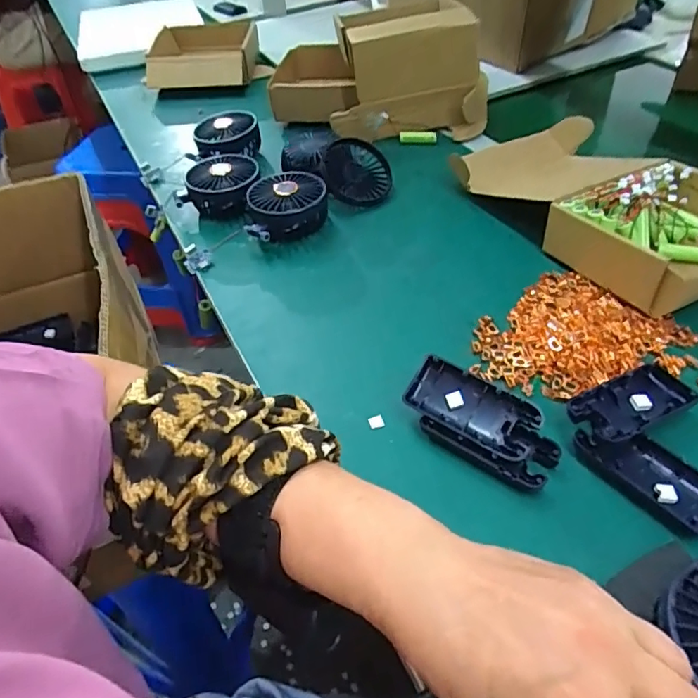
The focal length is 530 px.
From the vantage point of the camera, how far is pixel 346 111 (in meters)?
0.714

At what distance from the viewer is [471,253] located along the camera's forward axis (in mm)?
532

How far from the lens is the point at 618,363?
0.425 meters

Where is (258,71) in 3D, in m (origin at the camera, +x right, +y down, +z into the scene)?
(-0.166, -0.511, 0.968)

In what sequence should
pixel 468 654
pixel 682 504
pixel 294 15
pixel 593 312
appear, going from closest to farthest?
pixel 468 654
pixel 682 504
pixel 593 312
pixel 294 15

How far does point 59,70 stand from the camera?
2.055 metres

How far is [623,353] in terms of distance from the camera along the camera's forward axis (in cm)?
42.9

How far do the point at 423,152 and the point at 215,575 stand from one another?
59.0 centimetres

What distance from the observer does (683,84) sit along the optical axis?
2.556 ft

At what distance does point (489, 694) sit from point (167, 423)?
185mm

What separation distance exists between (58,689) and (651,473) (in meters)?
0.358

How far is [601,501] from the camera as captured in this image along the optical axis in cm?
35.2

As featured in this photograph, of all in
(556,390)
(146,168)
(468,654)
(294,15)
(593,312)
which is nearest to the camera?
(468,654)

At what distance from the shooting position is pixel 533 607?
0.208 metres

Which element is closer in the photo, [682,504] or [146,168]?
[682,504]

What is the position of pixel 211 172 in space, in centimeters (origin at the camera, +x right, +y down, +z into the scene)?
(-16.1, -20.7, 61.5)

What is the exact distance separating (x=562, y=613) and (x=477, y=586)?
0.033m

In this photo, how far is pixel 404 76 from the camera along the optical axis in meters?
0.674

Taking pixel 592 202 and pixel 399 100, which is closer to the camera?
pixel 592 202

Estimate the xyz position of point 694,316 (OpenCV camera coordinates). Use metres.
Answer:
(0.300, -0.028, 0.457)

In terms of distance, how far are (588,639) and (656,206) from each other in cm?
44.0

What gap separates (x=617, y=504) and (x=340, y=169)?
45.2cm
